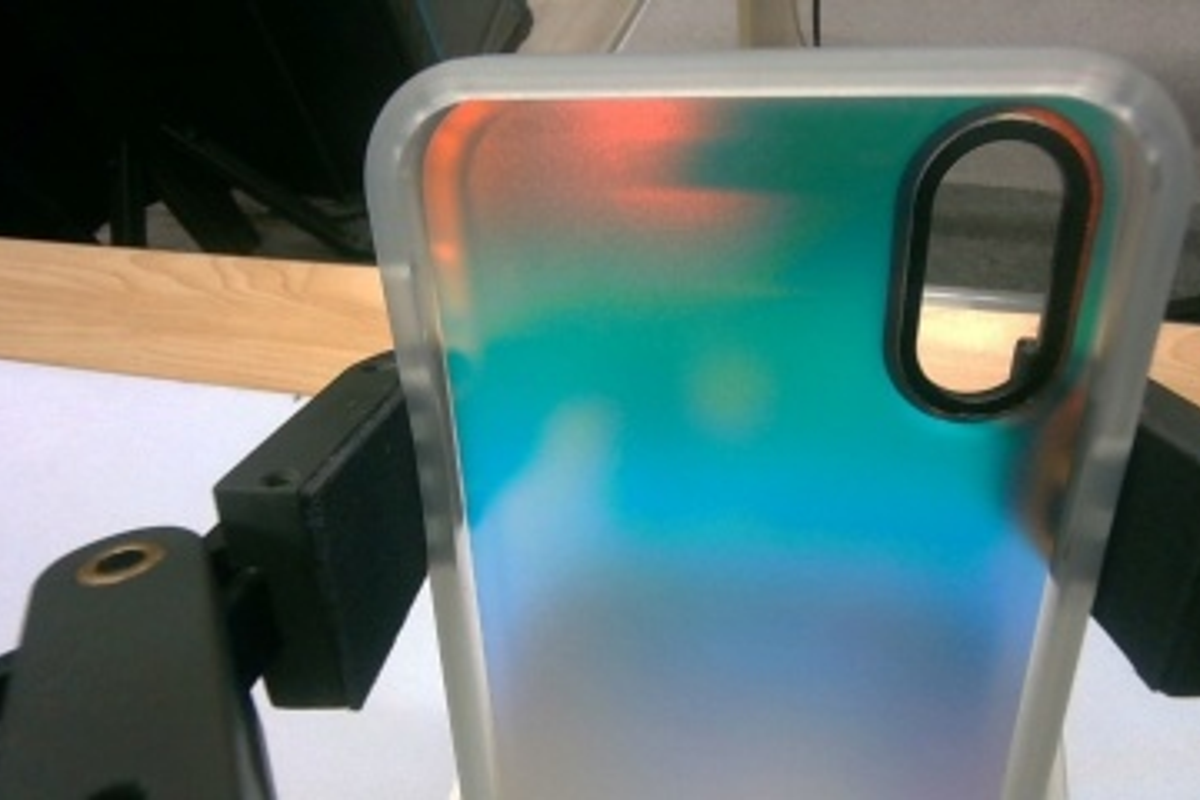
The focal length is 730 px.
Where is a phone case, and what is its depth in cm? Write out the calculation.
Position in the image: (771, 468)
Endpoints: (411, 425), (1135, 425)
Span in the image = 1135 - 411 = 724 px
Actual span ~ 8.1 cm
Distance from the camera = focal length * actual span / span in the image = 730 * 8.1 / 724 = 8.2 cm
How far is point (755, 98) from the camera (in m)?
0.070
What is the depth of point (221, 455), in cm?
29.9
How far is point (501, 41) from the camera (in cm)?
177.8
